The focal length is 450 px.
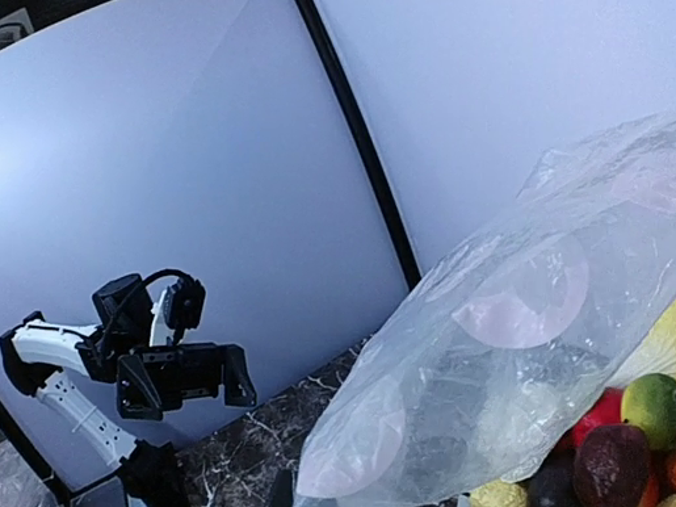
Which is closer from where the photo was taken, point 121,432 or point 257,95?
point 121,432

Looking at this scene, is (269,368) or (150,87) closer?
(150,87)

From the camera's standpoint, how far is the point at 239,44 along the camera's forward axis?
88.9cm

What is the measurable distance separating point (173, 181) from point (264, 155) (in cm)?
20.5

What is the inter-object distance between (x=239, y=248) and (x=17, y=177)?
0.488 m

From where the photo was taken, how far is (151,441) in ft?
2.923

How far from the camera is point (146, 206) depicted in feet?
2.742

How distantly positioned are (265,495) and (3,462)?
0.729m

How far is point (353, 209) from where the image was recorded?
1.066 metres

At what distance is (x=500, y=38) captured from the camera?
601 mm

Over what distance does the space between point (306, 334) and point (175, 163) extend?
1.590 ft

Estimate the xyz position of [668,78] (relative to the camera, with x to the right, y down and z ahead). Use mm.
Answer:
(402, -208, 414)

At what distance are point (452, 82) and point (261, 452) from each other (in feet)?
2.506

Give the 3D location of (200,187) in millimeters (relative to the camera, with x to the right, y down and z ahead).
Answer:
(-281, -137, 885)

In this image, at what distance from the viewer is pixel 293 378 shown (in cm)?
103.0

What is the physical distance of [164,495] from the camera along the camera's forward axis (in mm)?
697

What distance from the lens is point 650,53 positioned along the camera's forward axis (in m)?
0.419

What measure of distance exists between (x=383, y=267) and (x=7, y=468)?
1075mm

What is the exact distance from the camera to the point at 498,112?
2.242ft

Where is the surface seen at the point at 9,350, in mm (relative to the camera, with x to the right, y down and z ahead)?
(-523, 156, 575)

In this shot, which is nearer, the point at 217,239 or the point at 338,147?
the point at 217,239
